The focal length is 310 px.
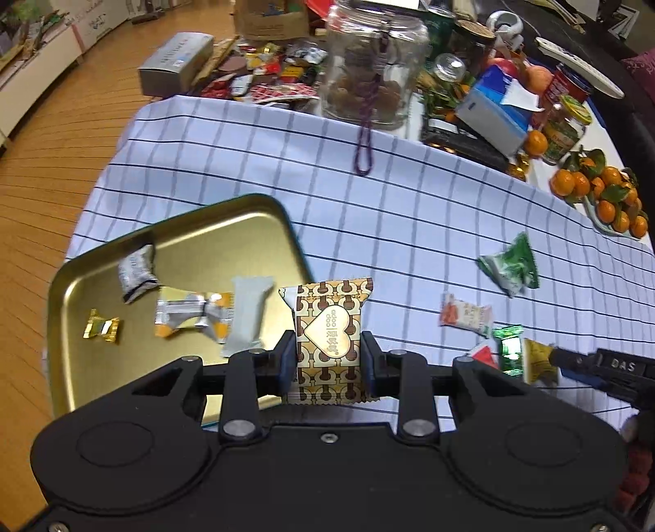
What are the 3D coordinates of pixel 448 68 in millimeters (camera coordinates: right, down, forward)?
(188, -318, 388)

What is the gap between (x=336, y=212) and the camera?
1.111 ft

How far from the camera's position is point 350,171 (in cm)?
34.2

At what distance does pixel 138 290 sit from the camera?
27.3 centimetres

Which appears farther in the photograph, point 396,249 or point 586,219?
point 586,219

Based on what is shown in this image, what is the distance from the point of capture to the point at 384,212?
0.342 meters

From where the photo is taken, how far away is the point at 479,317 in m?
0.287

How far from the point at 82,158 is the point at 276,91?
0.884 metres

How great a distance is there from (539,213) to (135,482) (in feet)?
1.541

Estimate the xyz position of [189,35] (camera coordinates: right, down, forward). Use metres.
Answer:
(-0.236, -0.387, 0.361)

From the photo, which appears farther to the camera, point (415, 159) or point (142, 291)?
point (415, 159)

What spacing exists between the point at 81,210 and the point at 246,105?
0.720 meters

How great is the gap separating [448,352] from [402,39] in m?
0.326

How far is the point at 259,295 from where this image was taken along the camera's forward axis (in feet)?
0.919

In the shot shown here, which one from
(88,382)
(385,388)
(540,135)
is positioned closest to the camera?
(385,388)

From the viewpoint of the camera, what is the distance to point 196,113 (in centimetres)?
31.5

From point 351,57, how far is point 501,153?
9.78 inches

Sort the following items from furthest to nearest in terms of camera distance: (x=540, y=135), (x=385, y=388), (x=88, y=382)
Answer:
(x=540, y=135) → (x=88, y=382) → (x=385, y=388)

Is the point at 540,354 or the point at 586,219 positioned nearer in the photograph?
the point at 540,354

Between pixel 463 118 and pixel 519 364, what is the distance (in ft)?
1.079

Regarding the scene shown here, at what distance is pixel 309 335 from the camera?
14.3 cm

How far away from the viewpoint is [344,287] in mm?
150

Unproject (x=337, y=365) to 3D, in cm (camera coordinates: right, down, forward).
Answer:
(0.3, 4.6, 13.9)
